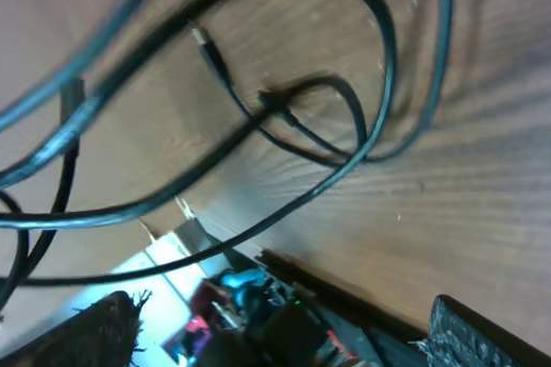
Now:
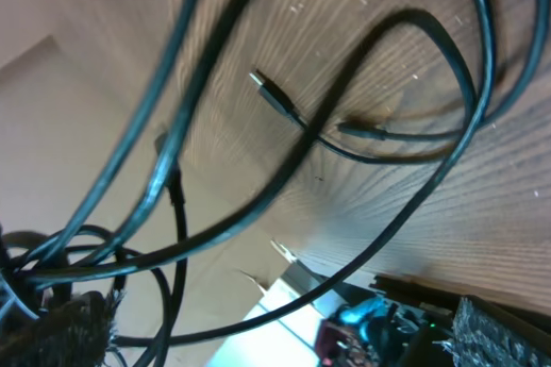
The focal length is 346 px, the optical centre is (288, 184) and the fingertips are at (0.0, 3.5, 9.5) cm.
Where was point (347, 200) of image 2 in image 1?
[255, 177]
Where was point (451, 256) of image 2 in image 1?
[327, 249]
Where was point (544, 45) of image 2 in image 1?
[434, 110]
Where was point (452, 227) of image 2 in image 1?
[333, 225]
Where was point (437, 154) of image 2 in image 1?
[337, 165]
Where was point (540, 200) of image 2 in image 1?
[400, 223]
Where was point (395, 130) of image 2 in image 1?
[314, 130]
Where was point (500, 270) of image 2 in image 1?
[360, 270]
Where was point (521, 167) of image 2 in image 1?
[394, 194]
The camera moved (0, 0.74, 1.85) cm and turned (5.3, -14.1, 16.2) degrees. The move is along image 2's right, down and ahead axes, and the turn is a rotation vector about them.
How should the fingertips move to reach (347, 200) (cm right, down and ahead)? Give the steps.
Match in image 1: (255, 177)
Lens distortion: small
With the camera's turn undone = (255, 177) rotated by (-5.3, 14.1, -16.2) degrees = (344, 206)
Parallax in y = 206 - 200 = 6 px, too small to triangulate
Estimated depth: about 34.3 cm
Right of the camera = (x - centre x) * depth / focal length = (347 - 288) * 34.3 / 346 = 5.8 cm
Down from the camera = (y - centre y) * depth / focal length = (200 - 184) * 34.3 / 346 = 1.6 cm
Offset = (right, down, depth) - fingertips = (5.8, 1.6, 34.3) - (0.0, 3.5, 9.5) = (5.8, -1.9, 24.8) cm
Would closing now pinch that exact spot? no
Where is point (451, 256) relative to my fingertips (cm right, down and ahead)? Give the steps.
Match in image 1: (327, 249)
Lens distortion: small
With the camera's turn undone = (327, 249) rotated by (-5.3, 14.1, -16.2) degrees = (442, 261)
Parallax in x = 442 - 451 = -9 px, too small to triangulate
Estimated depth: about 28.4 cm
Right of the camera: about 13.5 cm
Down from the camera: about 6.0 cm
Offset = (right, down, depth) - fingertips = (13.5, 6.0, 28.4) - (0.0, 3.5, 9.5) = (13.5, 2.5, 18.9) cm
Would closing now pinch that exact spot? no
